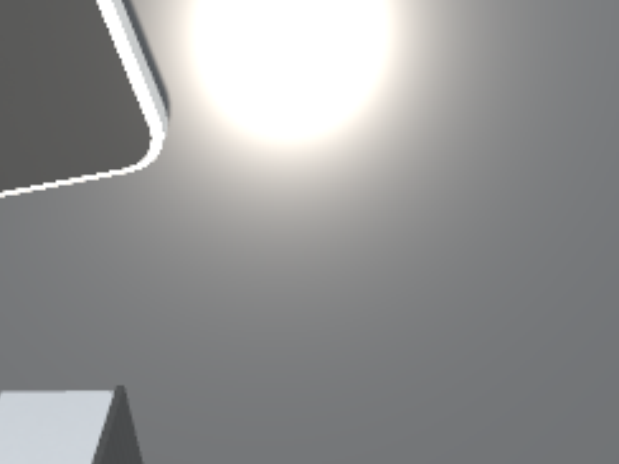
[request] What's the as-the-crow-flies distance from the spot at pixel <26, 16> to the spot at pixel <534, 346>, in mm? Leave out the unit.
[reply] 137
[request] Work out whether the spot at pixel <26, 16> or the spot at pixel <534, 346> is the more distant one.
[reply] spot at pixel <534, 346>
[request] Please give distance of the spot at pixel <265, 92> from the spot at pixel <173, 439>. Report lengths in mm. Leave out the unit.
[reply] 109
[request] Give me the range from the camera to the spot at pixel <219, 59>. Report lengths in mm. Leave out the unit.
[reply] 193
